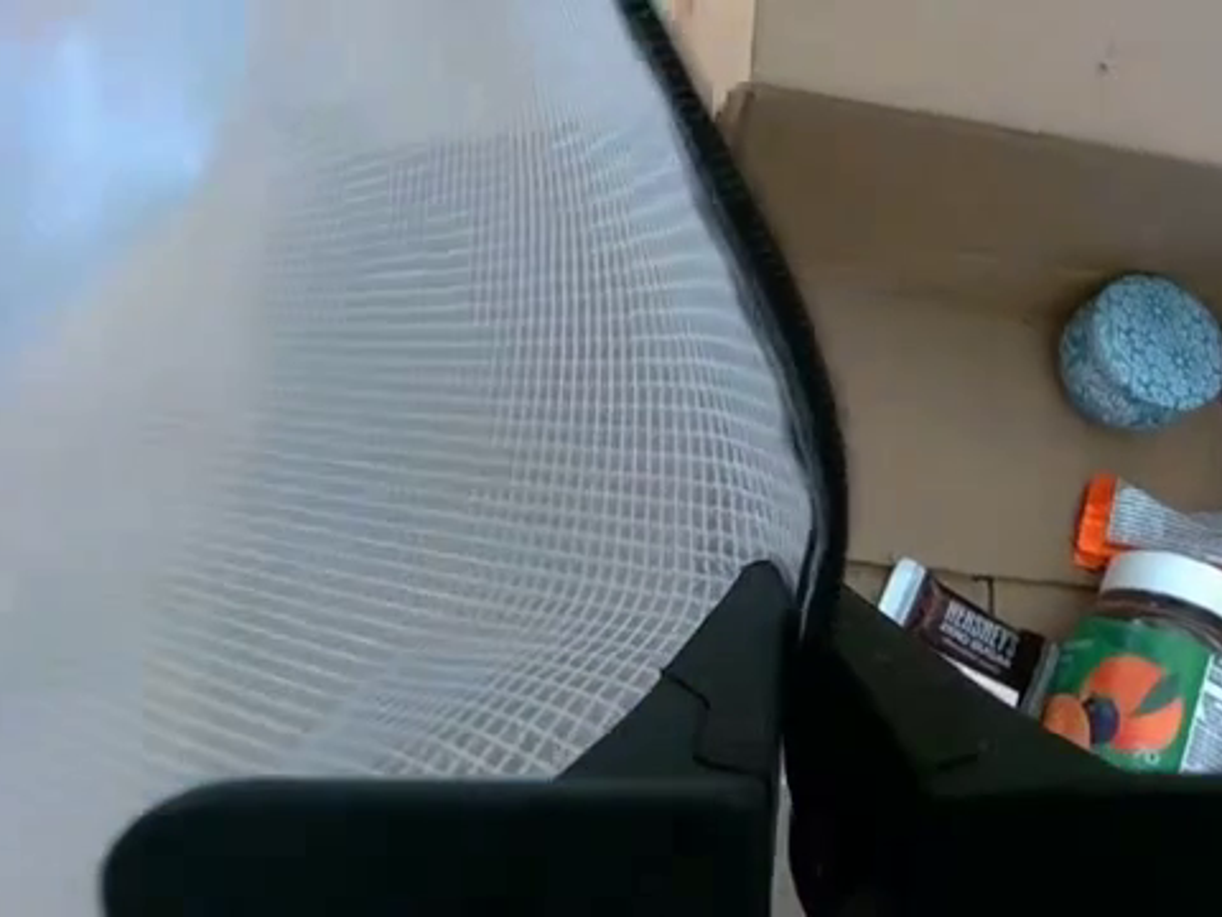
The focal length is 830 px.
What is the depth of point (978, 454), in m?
0.353
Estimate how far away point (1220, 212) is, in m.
0.307
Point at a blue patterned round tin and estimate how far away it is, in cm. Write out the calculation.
Position in the image: (1146, 345)
Endpoints: (1068, 389), (1212, 317)
Apparent size = sqrt((1212 - 1068)^2 + (389 - 317)^2) = 161 px
Physical size: about 6.4 cm
Depth = focal length * physical size / apparent size = 830 * 6.4 / 161 = 33.0 cm
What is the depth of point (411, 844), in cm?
3.5
